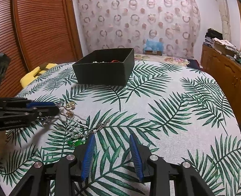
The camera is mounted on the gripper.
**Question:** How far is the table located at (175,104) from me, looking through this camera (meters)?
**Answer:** Roughly 0.187 meters.

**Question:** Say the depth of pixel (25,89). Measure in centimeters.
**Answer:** Roughly 32.7 centimeters.

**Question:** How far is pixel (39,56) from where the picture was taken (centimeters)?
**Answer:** Roughly 79.8 centimeters.

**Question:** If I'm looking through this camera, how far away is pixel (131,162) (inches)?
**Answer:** Roughly 4.5 inches.

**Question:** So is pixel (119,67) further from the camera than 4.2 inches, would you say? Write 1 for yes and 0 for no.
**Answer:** 1

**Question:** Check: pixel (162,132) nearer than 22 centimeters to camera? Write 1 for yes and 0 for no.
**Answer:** 1

